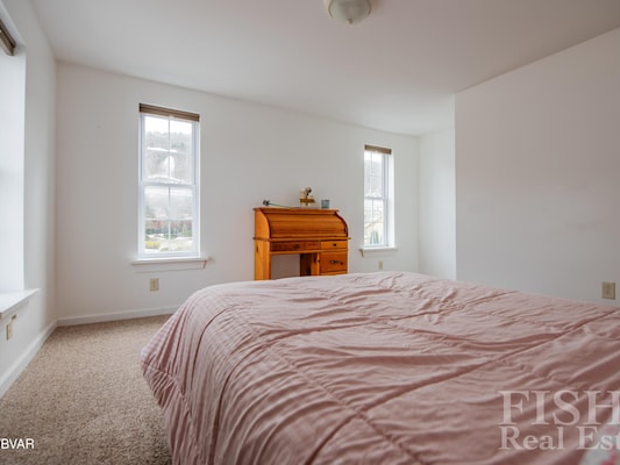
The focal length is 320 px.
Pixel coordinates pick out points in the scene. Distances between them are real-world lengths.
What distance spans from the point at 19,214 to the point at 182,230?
1.50 m

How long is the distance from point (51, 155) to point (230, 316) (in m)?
2.85

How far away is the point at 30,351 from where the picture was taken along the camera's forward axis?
7.29 ft

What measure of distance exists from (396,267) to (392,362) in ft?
14.7

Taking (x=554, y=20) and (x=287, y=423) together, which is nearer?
(x=287, y=423)

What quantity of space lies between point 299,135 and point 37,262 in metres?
3.00

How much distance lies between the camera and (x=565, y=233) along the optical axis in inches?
104

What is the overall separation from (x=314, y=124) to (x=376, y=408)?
13.6 feet

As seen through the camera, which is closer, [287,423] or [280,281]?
[287,423]

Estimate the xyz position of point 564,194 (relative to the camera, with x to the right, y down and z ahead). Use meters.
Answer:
(2.18, -0.32, 2.64)

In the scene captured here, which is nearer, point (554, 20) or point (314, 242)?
point (554, 20)

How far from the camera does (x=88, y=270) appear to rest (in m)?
3.07

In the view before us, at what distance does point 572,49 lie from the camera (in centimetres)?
256

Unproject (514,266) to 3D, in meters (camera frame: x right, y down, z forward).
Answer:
(1.98, 0.33, 2.99)

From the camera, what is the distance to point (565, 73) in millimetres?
2608

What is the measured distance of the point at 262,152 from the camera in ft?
12.8

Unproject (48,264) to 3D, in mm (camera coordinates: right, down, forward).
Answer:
(-2223, 273, 2741)

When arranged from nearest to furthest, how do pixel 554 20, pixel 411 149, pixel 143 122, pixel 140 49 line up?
pixel 554 20 < pixel 140 49 < pixel 143 122 < pixel 411 149

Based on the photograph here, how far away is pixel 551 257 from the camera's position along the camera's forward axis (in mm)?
2724

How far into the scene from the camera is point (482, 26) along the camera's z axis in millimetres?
2333

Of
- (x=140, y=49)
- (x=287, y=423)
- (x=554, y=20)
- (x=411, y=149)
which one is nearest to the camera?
(x=287, y=423)

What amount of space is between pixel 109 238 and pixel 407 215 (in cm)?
414

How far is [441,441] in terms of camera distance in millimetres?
452
